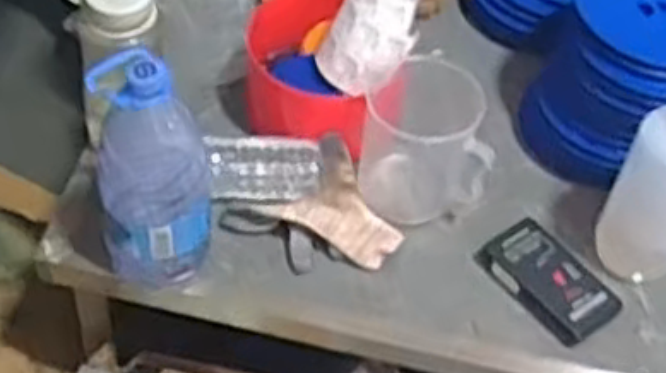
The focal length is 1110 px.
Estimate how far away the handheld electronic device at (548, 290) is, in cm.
106.7
